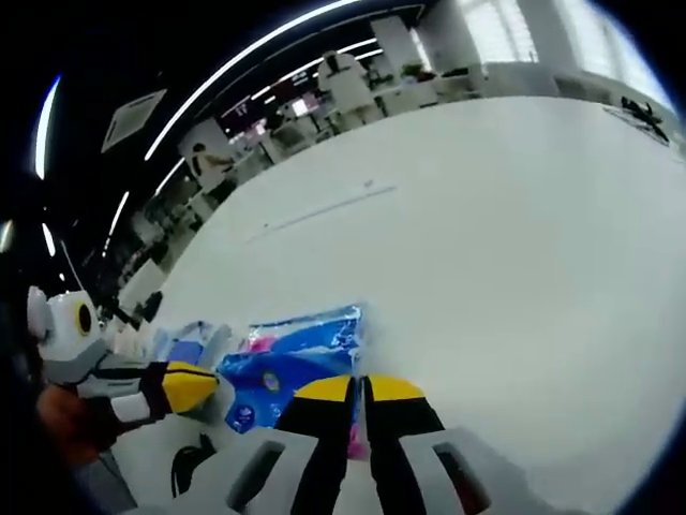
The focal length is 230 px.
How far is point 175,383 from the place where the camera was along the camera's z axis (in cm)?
11.1

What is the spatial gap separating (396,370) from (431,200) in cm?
19.3

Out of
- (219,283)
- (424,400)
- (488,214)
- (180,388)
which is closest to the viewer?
(424,400)

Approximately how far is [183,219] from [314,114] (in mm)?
2983

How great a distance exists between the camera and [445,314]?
14.8 centimetres

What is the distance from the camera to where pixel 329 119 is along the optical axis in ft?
8.29

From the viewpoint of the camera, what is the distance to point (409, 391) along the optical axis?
9.0 centimetres

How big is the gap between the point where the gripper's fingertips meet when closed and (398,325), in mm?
40

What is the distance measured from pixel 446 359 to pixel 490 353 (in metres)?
0.03

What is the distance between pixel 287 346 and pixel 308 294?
0.267ft

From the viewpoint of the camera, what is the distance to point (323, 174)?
1.545 ft

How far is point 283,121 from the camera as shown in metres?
2.08

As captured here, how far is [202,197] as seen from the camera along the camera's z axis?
113.94 inches

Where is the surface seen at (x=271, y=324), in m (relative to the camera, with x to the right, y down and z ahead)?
(-0.080, 0.056, 0.208)

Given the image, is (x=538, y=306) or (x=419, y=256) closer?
(x=538, y=306)

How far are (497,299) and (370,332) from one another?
0.318ft

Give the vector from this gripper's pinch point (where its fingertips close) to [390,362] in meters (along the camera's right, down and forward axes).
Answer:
(0.014, 0.008, 0.014)

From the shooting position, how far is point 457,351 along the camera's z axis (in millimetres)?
127

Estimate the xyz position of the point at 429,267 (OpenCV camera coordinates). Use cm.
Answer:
(6.3, 0.0, 18.2)

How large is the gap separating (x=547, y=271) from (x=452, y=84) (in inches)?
130.73

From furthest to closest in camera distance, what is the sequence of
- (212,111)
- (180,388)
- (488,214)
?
(212,111), (488,214), (180,388)

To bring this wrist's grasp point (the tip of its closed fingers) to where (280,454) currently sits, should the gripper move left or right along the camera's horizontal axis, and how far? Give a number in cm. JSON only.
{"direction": "left", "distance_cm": 3.4}

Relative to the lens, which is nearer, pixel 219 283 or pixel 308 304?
pixel 308 304

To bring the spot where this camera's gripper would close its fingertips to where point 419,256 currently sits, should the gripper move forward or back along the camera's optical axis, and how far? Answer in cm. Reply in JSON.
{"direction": "forward", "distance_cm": 6.7}

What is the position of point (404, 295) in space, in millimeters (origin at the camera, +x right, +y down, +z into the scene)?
(40, 22, 174)

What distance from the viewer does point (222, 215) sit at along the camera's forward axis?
678 millimetres

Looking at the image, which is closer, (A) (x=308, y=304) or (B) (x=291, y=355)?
(B) (x=291, y=355)
